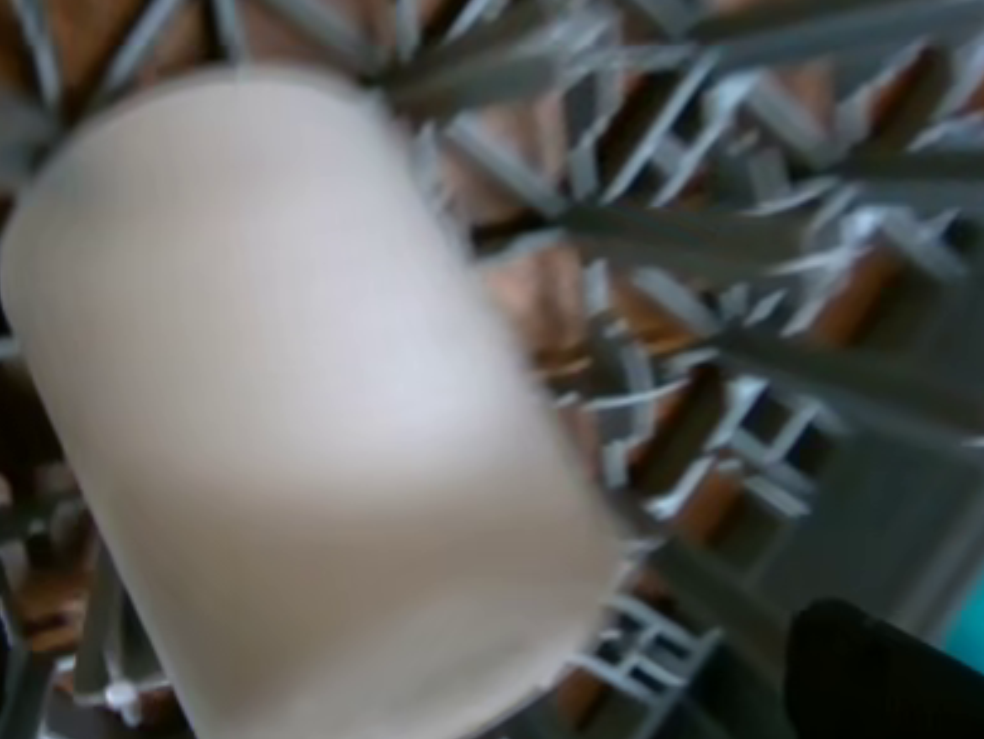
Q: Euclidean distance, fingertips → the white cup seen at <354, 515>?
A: 1.4 cm.
